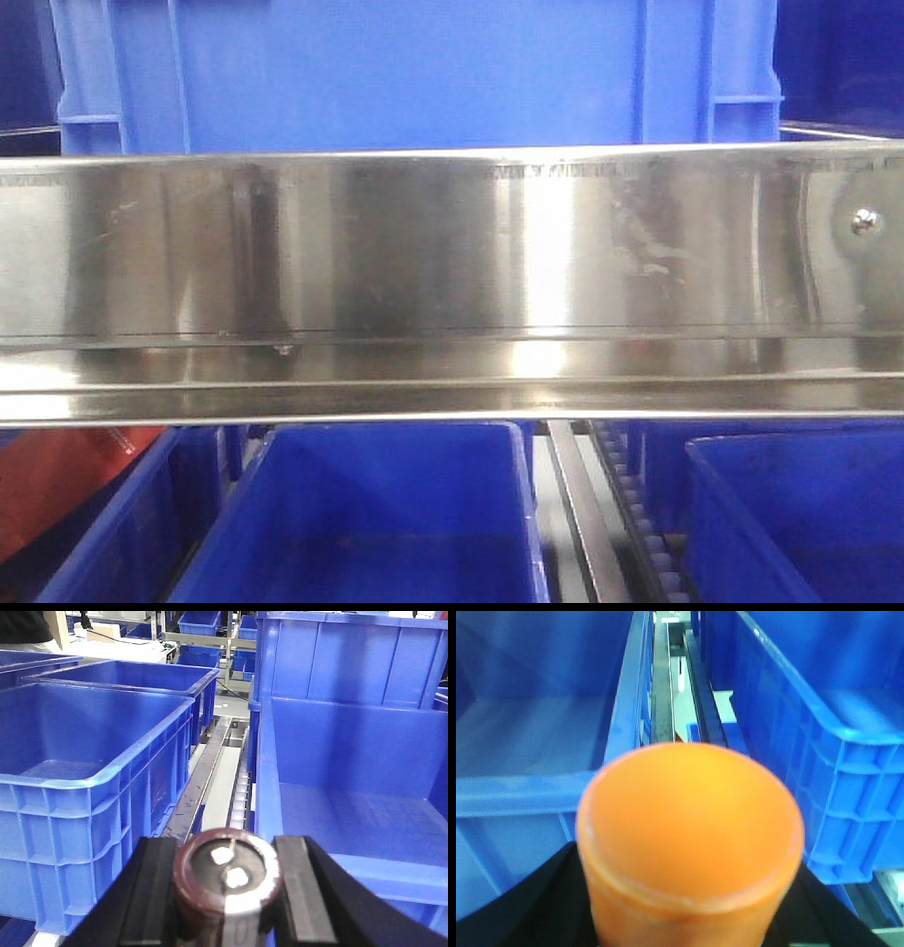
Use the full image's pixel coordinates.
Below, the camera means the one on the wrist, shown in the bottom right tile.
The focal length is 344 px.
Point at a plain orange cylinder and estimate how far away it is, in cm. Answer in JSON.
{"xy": [691, 822], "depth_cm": 7.4}
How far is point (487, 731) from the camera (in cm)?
54.4
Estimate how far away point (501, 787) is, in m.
0.19
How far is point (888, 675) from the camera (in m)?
0.63
